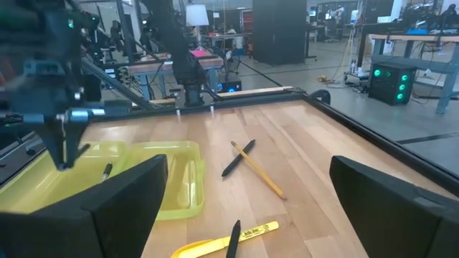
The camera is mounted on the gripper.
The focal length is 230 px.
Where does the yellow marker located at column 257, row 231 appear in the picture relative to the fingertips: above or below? below
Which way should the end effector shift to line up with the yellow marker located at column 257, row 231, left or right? right
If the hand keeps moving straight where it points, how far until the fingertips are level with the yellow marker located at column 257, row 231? approximately 132 mm
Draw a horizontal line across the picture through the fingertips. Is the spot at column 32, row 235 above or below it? below
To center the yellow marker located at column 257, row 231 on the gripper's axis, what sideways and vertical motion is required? 25 mm to the right; 168 mm down
